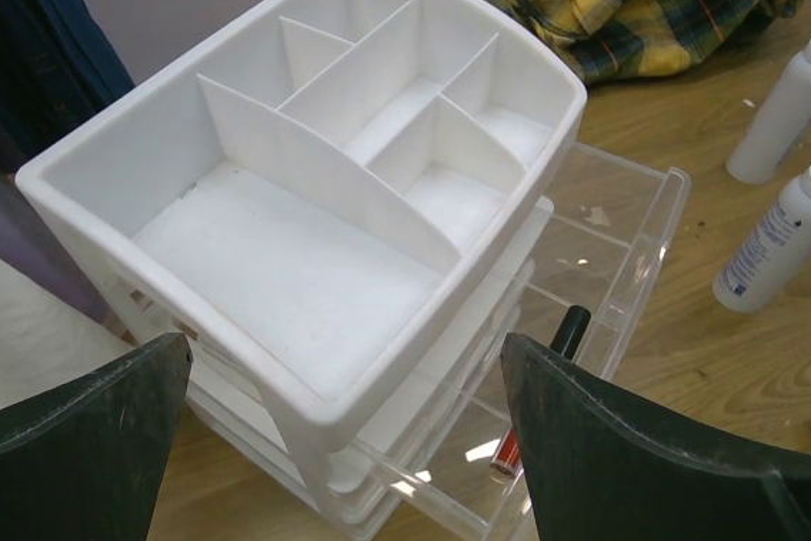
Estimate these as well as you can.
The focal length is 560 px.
### how far forward must the claw go to be level with the bottle near (x=784, y=240)
[millimetres]
About 197 millimeters.

### How far should you strafe to line up with the bottle near (x=784, y=240)? [millimetres]
From here, 310 millimeters to the right.

